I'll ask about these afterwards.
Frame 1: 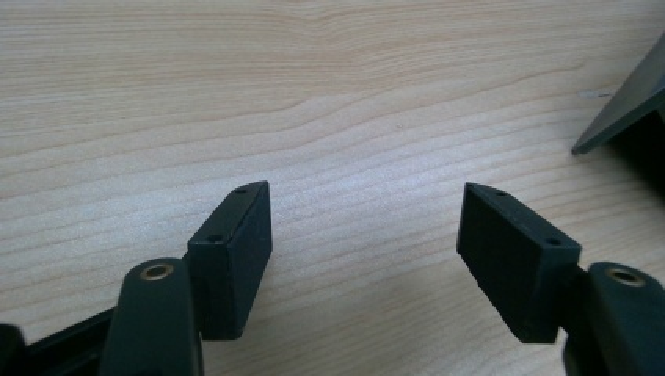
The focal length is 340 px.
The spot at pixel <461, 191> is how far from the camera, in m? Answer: 0.138 m
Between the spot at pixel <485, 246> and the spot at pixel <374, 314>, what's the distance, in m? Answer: 0.045 m
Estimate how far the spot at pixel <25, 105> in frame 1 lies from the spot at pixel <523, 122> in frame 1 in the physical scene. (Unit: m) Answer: 0.205 m
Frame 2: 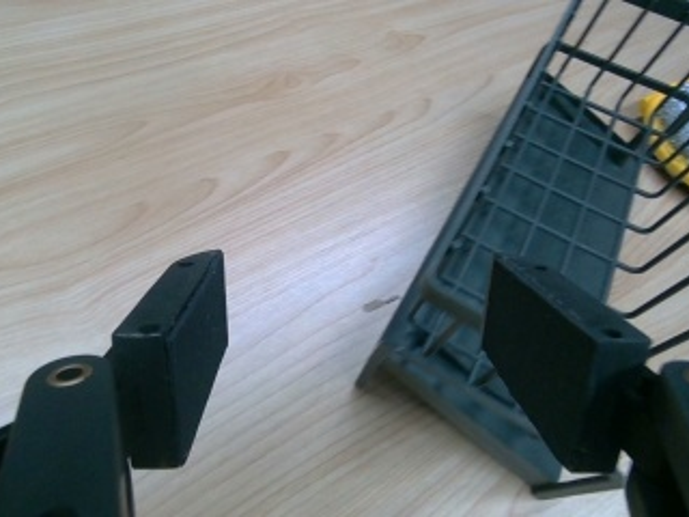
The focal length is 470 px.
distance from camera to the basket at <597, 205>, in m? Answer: 0.282 m
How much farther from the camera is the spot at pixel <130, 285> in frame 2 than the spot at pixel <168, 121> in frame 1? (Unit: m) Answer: 0.097 m
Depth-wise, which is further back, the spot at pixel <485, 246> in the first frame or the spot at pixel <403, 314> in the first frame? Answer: the spot at pixel <403, 314> in the first frame
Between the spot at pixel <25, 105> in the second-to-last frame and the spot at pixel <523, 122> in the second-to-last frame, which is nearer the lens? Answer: the spot at pixel <25, 105> in the second-to-last frame
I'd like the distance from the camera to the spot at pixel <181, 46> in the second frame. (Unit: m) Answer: 0.330 m
